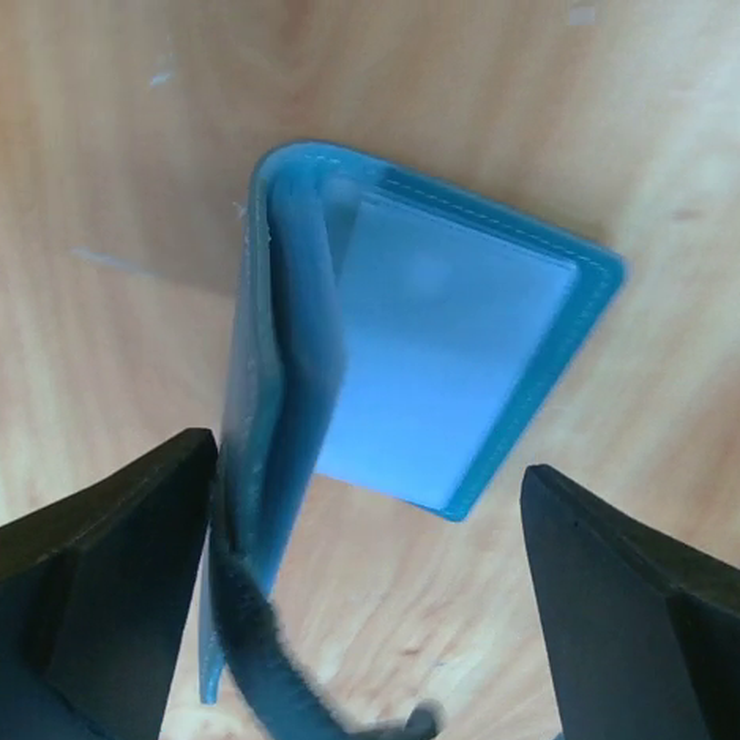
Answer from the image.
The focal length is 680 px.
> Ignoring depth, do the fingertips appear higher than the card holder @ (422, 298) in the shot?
no
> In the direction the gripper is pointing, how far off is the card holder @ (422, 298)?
4.4 cm
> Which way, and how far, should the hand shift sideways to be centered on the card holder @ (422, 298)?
right 1.4 cm
